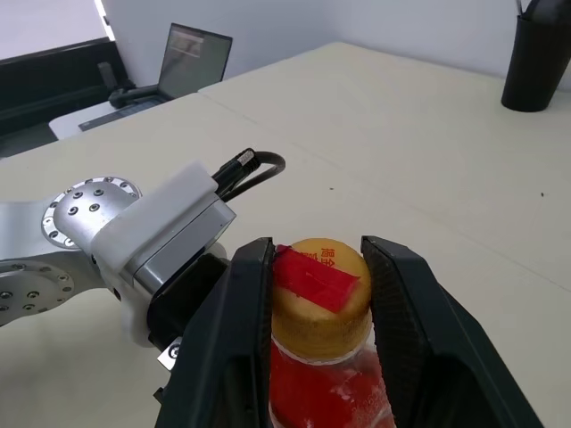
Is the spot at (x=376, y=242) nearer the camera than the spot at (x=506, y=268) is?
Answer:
Yes
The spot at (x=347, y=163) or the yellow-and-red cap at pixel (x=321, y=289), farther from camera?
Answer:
The spot at (x=347, y=163)
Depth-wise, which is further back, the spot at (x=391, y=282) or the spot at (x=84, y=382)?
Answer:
The spot at (x=84, y=382)
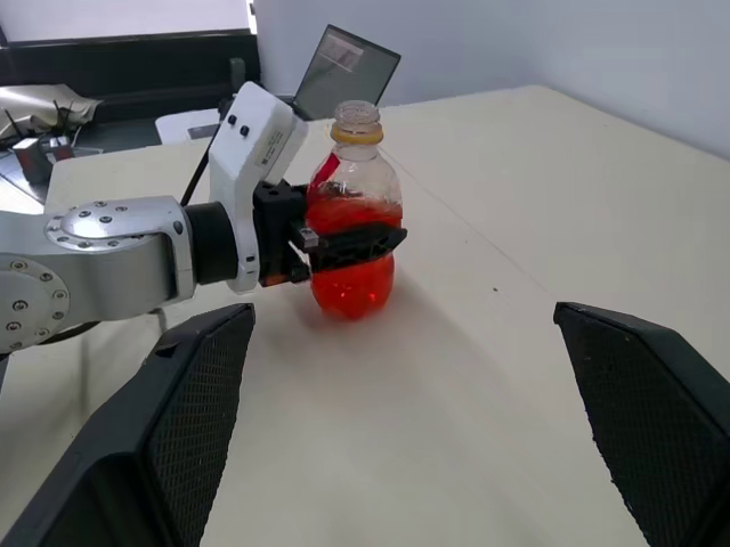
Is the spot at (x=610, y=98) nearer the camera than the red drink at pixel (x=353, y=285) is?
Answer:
No
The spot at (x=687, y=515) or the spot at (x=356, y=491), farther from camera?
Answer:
The spot at (x=356, y=491)
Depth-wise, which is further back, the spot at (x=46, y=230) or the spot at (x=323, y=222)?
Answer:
The spot at (x=323, y=222)
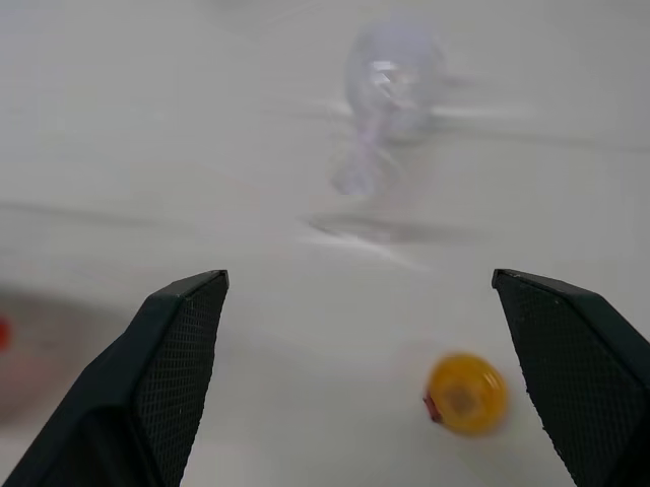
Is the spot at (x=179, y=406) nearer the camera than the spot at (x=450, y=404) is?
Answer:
Yes
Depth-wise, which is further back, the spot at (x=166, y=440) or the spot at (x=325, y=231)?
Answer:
The spot at (x=325, y=231)
